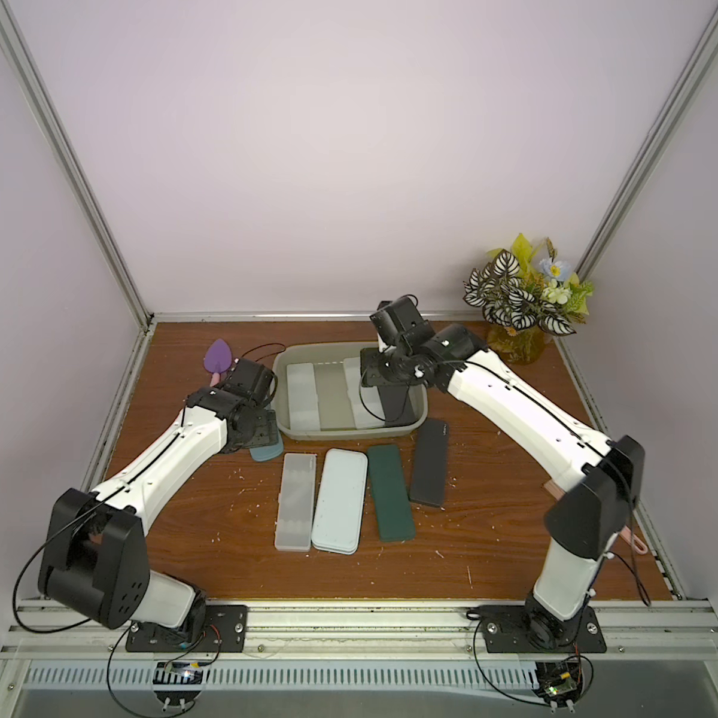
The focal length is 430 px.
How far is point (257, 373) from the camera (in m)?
0.687
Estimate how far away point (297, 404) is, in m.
1.025
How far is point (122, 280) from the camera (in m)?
1.131
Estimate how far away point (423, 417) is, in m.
0.951
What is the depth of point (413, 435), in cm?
98.6
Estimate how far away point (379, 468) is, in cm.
92.8
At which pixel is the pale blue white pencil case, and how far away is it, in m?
(343, 486), 0.888 m
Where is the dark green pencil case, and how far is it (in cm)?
(388, 478), 90.2 cm
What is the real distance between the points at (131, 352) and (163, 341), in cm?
10.3
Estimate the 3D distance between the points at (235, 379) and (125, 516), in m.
0.286
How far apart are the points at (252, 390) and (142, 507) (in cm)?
26.6
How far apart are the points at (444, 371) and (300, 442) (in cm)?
51.4
